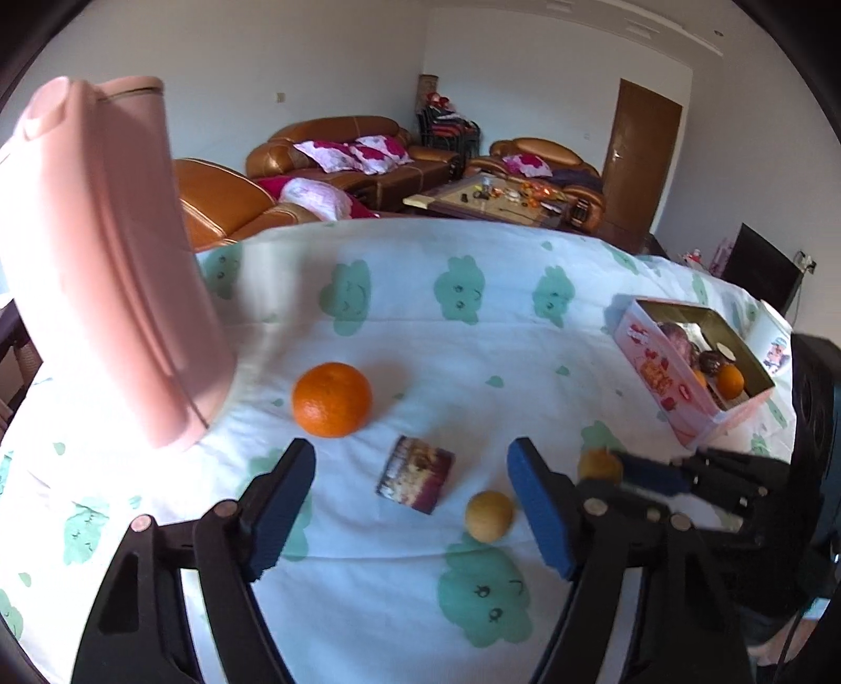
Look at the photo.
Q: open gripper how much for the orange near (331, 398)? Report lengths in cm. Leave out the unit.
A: 4.6
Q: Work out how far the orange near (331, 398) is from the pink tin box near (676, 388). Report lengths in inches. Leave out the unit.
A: 10.6
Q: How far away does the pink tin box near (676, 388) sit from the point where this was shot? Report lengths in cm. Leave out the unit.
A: 20.3
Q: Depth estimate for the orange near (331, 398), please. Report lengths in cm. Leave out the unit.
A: 16.8
